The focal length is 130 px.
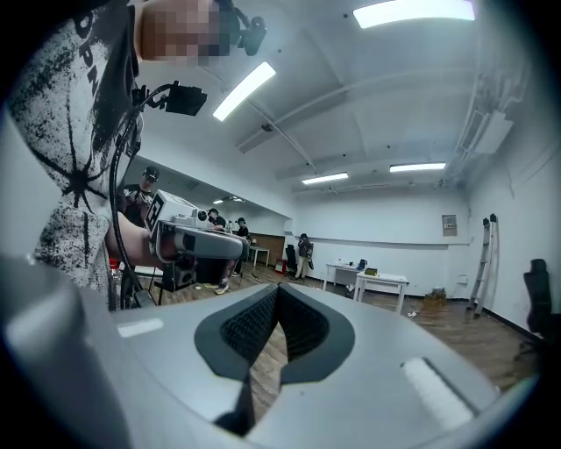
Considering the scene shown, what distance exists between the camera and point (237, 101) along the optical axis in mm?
1335

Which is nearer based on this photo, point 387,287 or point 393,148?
point 393,148

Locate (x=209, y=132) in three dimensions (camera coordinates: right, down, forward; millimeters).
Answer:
(-1599, -1966, 2451)

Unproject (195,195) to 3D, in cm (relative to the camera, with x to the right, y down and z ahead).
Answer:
(-330.5, -97.7, 458.5)

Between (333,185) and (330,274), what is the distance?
2.680 meters

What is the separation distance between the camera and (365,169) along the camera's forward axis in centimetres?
303.6

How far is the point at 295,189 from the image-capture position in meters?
4.698

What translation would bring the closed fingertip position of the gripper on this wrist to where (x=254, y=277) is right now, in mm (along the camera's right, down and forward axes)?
(-698, 1474, 3223)

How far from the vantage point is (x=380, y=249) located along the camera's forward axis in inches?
119.02

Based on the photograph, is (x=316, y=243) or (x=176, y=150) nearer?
(x=176, y=150)

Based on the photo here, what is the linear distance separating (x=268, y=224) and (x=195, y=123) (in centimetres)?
393.5

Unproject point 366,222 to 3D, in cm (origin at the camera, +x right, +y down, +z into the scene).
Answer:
(242.3, 5.8, 336.7)

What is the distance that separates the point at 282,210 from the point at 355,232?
2.341 metres

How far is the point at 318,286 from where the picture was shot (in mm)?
3261

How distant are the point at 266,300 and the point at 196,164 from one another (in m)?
3.087

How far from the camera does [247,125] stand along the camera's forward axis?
2.458 meters

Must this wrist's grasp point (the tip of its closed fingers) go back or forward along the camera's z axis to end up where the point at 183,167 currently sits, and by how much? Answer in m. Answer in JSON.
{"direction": "forward", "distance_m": 2.040}

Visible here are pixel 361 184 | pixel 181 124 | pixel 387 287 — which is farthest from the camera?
pixel 361 184

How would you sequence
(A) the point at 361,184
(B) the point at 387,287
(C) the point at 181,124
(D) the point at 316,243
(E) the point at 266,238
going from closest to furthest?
(C) the point at 181,124, (B) the point at 387,287, (A) the point at 361,184, (D) the point at 316,243, (E) the point at 266,238

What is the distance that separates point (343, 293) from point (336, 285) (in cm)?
59.9

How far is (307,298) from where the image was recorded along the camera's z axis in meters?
0.083

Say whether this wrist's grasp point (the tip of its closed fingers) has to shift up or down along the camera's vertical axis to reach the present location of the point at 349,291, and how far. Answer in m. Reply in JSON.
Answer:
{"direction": "down", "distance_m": 1.538}

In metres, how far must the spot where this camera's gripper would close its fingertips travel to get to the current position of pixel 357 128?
2.993

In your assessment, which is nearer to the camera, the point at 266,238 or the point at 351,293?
the point at 351,293

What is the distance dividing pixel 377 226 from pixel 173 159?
5025 mm

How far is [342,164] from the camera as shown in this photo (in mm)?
3062

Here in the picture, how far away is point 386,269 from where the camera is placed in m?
2.818
